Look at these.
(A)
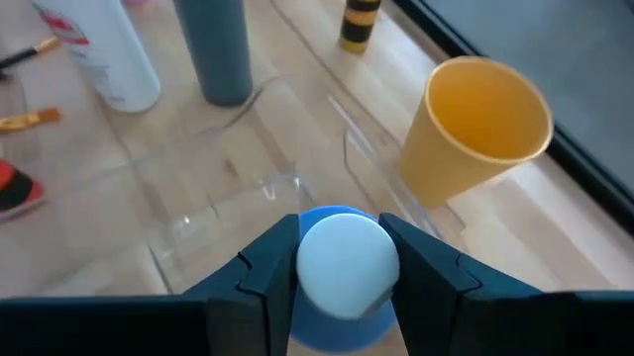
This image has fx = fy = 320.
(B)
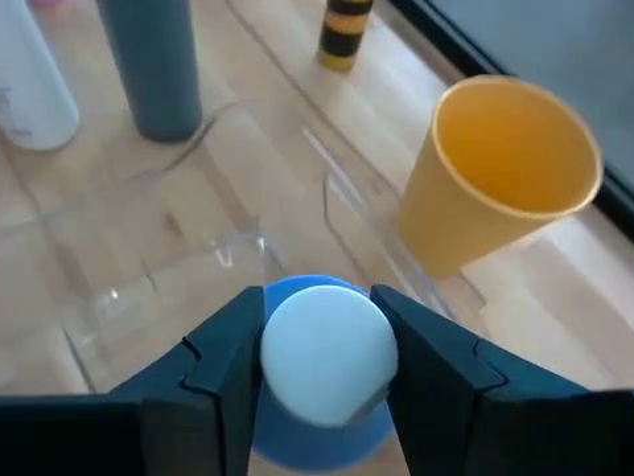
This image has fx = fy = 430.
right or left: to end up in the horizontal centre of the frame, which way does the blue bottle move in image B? Right
